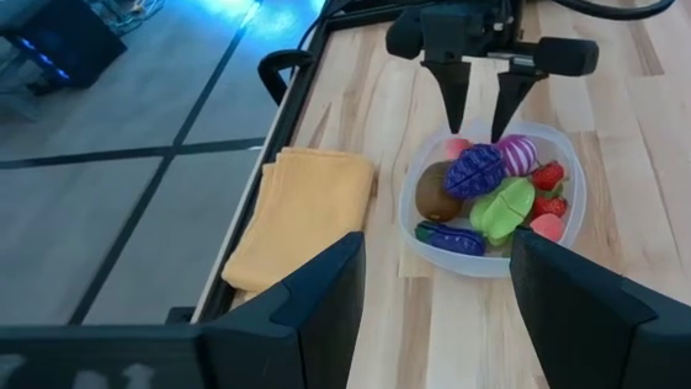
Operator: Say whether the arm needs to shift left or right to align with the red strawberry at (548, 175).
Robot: right
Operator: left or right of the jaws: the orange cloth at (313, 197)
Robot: left
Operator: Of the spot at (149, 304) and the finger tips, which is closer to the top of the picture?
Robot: the finger tips
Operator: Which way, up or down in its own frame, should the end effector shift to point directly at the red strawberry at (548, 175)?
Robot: down
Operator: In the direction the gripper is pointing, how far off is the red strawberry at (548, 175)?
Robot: 0.276 meters
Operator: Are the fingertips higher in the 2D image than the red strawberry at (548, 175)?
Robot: no
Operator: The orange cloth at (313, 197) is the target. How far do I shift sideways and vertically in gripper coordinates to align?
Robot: 0.110 meters left; 0.126 meters down
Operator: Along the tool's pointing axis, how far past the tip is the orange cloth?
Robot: 0.335 meters
